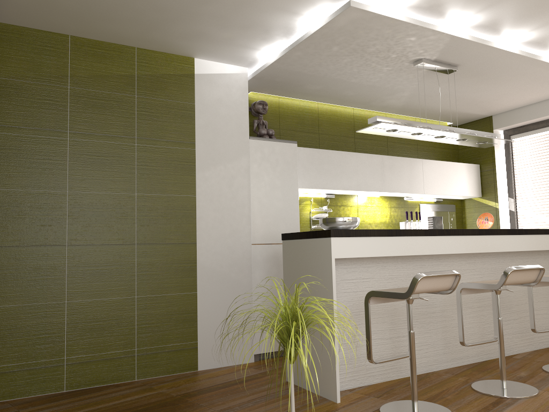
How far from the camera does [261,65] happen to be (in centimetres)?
450

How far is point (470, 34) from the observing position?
13.0 feet

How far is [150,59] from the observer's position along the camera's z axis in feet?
13.4

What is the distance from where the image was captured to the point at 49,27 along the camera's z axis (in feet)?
12.0

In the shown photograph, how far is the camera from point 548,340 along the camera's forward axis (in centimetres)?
460

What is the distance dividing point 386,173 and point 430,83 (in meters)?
1.11

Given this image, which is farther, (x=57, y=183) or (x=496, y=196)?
(x=496, y=196)

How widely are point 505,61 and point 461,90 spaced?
794 mm

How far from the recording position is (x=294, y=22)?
3674 mm

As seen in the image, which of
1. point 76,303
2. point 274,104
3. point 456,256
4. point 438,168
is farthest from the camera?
point 438,168

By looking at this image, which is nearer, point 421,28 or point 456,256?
point 421,28

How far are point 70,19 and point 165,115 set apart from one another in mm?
1017

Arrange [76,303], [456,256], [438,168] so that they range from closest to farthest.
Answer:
[76,303] < [456,256] < [438,168]

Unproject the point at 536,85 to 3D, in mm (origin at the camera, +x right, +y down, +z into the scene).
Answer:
(2767, -1277, 5023)

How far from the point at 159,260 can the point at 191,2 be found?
202 centimetres

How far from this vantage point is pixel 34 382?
135 inches

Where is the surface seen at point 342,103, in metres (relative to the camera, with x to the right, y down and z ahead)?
(0.79, -1.18, 5.47)

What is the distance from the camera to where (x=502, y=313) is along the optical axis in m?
4.30

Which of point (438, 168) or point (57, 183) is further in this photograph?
point (438, 168)

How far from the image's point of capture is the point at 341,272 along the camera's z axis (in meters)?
3.47

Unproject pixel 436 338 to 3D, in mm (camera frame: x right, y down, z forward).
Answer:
(1315, 1080, 3869)

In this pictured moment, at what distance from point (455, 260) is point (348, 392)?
152 cm

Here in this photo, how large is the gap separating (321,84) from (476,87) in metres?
1.68
